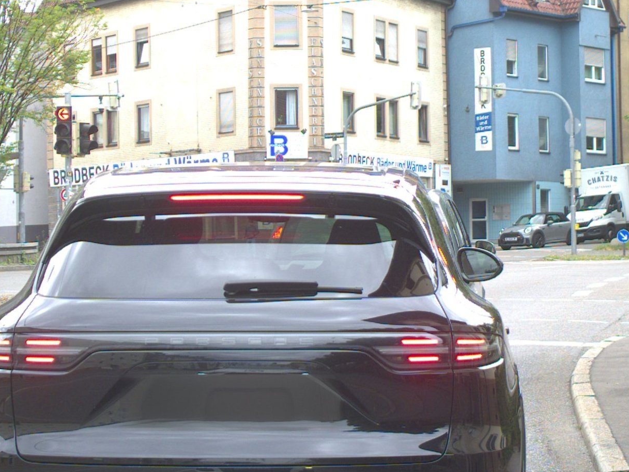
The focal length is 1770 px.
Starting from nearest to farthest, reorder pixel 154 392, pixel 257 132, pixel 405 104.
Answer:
pixel 154 392
pixel 257 132
pixel 405 104

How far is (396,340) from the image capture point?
5590 millimetres

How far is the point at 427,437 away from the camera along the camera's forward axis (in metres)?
5.59

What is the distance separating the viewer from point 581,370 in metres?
15.5

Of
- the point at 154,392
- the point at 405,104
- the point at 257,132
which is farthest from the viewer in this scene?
the point at 405,104

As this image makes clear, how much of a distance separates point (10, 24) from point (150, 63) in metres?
25.4

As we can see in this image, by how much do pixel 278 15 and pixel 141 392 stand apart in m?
64.1

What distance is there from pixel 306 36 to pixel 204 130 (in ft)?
20.4

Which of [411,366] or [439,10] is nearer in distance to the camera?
[411,366]

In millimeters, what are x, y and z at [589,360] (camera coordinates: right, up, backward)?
(2567, -1154, -16600)

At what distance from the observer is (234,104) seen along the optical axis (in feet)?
232

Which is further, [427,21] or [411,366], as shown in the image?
[427,21]

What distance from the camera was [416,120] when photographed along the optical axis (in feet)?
246

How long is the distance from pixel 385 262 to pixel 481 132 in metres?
73.4

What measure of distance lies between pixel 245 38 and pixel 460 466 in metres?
65.4

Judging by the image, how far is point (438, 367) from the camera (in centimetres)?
565

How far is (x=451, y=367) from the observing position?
5673mm

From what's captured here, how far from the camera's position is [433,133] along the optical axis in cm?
7627

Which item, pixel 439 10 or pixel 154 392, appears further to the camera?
pixel 439 10

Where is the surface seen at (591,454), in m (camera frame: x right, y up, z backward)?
(1.64, -1.28, -10.49)

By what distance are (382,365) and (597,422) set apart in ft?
20.1

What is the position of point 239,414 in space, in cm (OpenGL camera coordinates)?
(-24, -56, -555)

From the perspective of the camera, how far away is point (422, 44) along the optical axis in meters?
75.6
